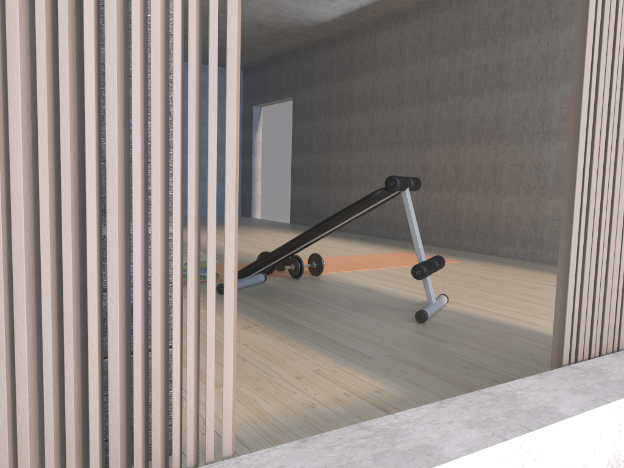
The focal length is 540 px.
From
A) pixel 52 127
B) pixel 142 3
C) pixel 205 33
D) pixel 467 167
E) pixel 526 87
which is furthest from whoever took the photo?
pixel 205 33

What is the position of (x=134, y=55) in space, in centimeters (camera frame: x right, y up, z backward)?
(-25, 25, -75)

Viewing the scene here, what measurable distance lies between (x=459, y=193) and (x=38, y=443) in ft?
18.1

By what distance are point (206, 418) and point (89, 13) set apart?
2.03 ft

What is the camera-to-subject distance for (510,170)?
530 cm

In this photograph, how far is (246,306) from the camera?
9.90ft

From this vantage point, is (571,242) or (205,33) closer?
(571,242)

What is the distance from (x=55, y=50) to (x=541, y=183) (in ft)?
16.3

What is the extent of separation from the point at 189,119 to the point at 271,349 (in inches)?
63.3

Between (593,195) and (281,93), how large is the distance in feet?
26.5

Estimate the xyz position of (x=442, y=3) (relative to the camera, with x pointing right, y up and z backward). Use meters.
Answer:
(1.45, 2.55, -5.98)

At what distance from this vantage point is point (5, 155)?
0.69 metres

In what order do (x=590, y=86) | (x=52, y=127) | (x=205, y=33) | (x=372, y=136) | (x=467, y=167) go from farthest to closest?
(x=205, y=33) → (x=372, y=136) → (x=467, y=167) → (x=590, y=86) → (x=52, y=127)

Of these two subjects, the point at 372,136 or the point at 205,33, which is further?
the point at 205,33

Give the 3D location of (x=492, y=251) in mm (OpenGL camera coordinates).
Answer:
(1840, -184, -5523)

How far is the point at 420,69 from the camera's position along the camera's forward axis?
6300 mm

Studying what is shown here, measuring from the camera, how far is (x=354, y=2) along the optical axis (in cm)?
620

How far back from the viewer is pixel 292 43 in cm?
815

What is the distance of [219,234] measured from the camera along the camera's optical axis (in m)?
6.83

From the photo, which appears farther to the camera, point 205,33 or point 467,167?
point 205,33

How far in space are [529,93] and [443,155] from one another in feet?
3.89

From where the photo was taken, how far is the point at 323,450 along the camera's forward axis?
0.90 meters

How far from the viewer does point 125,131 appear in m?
0.78
